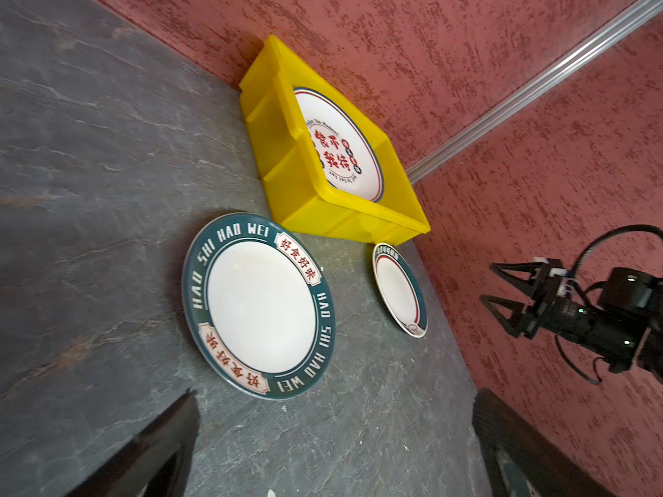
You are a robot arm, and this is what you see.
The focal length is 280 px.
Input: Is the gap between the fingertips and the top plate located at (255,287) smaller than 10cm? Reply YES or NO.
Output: NO
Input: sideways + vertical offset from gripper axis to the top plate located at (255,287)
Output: 8.5cm left and 8.0cm down
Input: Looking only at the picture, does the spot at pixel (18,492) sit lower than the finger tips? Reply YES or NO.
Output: YES
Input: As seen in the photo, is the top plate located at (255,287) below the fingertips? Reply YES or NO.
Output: NO
